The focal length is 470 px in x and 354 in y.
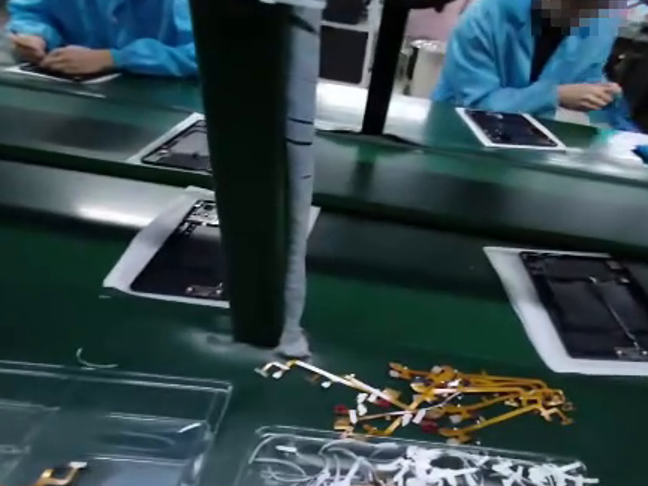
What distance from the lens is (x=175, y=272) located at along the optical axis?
56.9 cm

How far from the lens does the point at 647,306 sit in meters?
0.57

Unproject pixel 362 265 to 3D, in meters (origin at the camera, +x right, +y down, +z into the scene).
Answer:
(0.052, 0.042, 0.604)

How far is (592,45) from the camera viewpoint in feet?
4.12

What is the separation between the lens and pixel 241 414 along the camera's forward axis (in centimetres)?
38.7

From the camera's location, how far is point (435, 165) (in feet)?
3.21

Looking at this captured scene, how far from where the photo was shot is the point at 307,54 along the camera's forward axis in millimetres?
251

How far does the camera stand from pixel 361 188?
3.445 ft

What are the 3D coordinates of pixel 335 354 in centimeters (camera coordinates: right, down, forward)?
(1.3, 15.0, 45.6)

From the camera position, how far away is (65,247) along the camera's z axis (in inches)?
23.68

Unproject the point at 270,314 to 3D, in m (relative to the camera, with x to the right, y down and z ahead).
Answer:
(-0.045, 0.083, 0.401)

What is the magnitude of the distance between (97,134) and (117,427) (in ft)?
2.23

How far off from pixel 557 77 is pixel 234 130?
1.33 metres

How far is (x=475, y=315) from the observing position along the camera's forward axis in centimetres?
52.3
